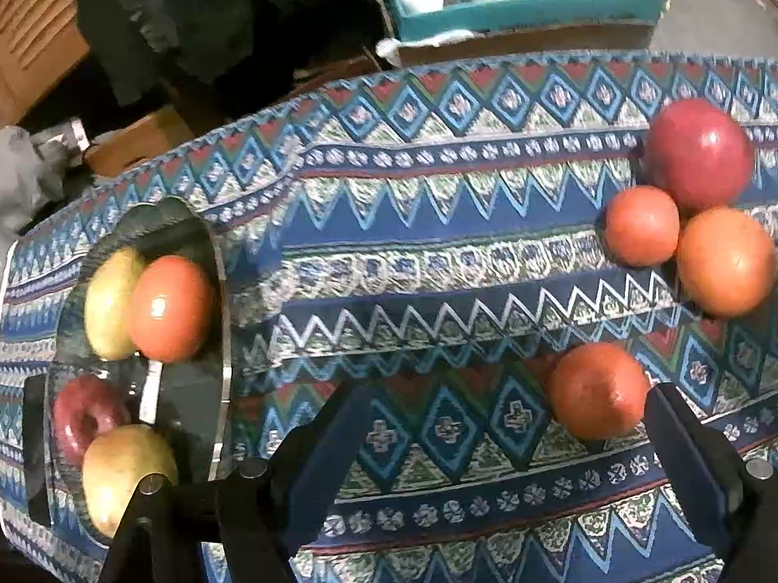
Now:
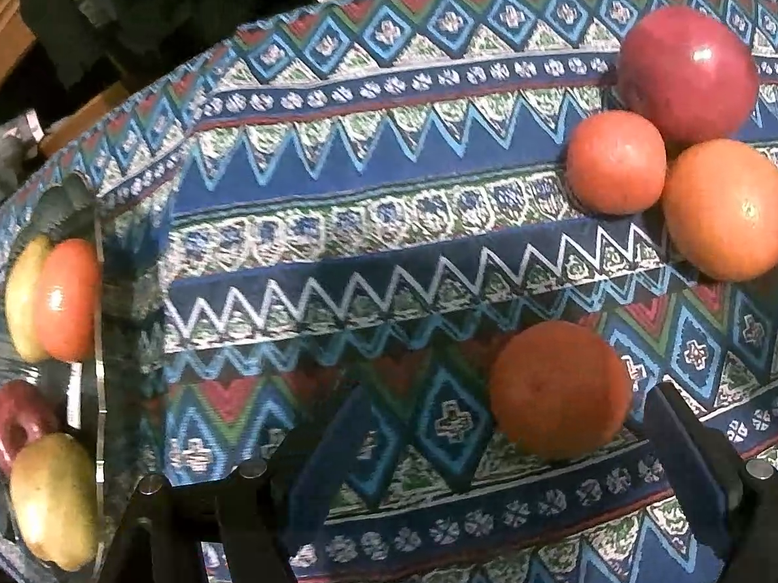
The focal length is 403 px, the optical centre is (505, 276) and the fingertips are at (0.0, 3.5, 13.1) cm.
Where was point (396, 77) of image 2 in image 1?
[468, 146]
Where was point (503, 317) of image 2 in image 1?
[556, 341]
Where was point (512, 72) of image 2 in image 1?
[561, 146]
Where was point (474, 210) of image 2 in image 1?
[534, 259]
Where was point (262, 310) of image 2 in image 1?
[370, 328]
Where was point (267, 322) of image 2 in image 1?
[374, 338]
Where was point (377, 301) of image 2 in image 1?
[462, 325]
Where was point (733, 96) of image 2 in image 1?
[732, 173]
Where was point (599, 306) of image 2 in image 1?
[627, 335]
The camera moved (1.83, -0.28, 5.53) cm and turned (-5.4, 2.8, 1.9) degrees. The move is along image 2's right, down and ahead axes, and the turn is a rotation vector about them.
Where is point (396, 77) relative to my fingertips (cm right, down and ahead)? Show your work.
Same point in image 1: (468, 146)
Lens distortion: too large to triangulate
Depth ≈ 18.7 cm
Right of the camera ≈ -5.7 cm
Down from the camera ≈ -10.4 cm
From the fingertips = (right, down, depth) - fingertips = (-5.7, -10.4, 18.7) - (0.0, 3.5, 13.1) = (-5.7, -13.9, 5.6) cm
Is that point where the fingertips would close? no
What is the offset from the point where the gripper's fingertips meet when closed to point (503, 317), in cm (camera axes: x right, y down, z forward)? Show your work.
Same point in image 1: (556, 341)
Lens distortion: small
Without the rotation = (556, 341) rotated by (5.4, -2.8, -1.9) degrees = (537, 301)
Disparity in x = 537 - 503 = 34 px
Pixels from centre = 537 - 505 = 32 px
Depth = (focal length · move right - pixels from centre · move ahead) / disparity = (403 · 1.83 - 32 · 5.53) / 34 = (737.49 - 176.96) / 34 = 560.53 / 34 = 16.5 cm
Right of the camera = (x - centre x) · depth / focal length = (503 - 505) · 16.5 / 403 = -0.1 cm
Down from the camera = (y - centre y) · depth / focal length = (317 - 276) · 16.5 / 403 = 1.7 cm
From the fingertips = (right, down, depth) - fingertips = (-0.1, 1.7, 16.5) - (0.0, 3.5, 13.1) = (-0.1, -1.8, 3.4) cm
Is that point where the fingertips would close? no
